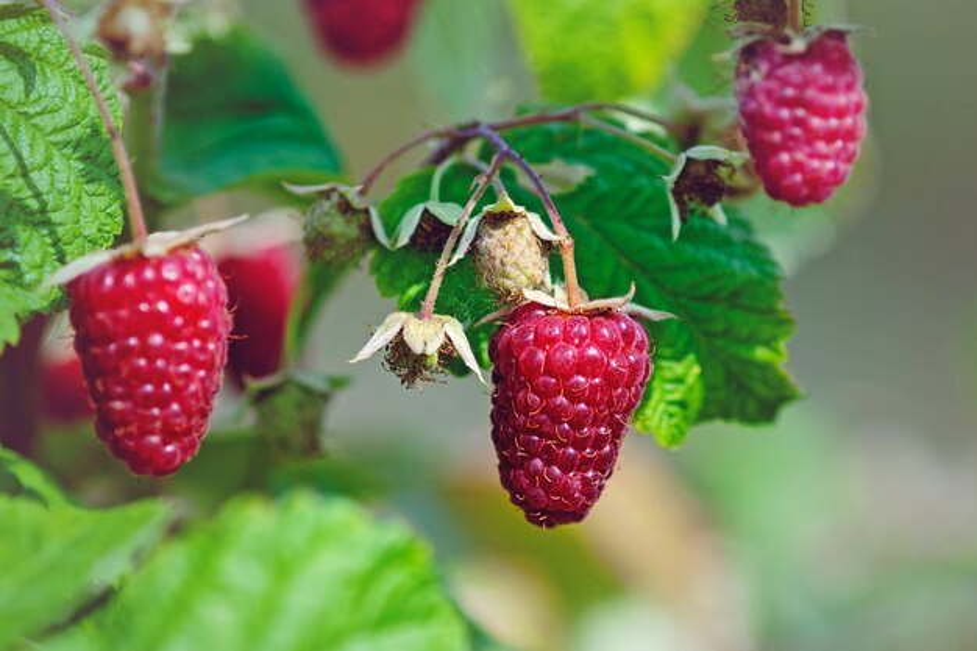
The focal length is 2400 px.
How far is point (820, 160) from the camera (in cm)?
29.5
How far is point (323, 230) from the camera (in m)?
0.299
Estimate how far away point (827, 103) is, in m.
0.297
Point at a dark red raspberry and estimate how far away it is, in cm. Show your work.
Position in the image: (152, 353)
Opposite edges: (152, 258), (152, 473)
Span in pixels = 473 - 258 = 215 px
Physical span ≈ 2.4 cm
Distance from the camera = focal length × physical span / span in pixels = 2400 × 2.4 / 215 = 26.8 cm
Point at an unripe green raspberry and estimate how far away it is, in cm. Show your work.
Position in the image: (509, 255)
Opposite edges: (495, 213), (522, 298)
Span in pixels = √((522 - 495)² + (298 - 213)²) = 89 px
Physical span ≈ 1.1 cm
Distance from the camera = focal length × physical span / span in pixels = 2400 × 1.1 / 89 = 29.7 cm
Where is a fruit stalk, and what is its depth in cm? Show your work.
Position in the image: (528, 120)
Opposite edges: (362, 180), (684, 127)
Span in pixels = √((684 - 362)² + (180 - 127)²) = 326 px
Physical span ≈ 4.1 cm
Distance from the camera = focal length × physical span / span in pixels = 2400 × 4.1 / 326 = 30.2 cm
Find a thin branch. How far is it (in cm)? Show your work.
Position in the image: (456, 236)
Opposite edges: (419, 317), (500, 152)
Span in pixels = √((500 - 419)² + (317 - 152)²) = 184 px
Physical span ≈ 2.2 cm
Distance from the camera = focal length × physical span / span in pixels = 2400 × 2.2 / 184 = 28.7 cm
